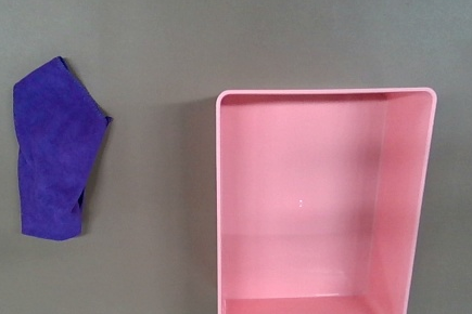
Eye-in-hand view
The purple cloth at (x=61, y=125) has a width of 10cm.
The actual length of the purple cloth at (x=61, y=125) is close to 23cm.
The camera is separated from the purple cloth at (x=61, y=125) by 54cm.
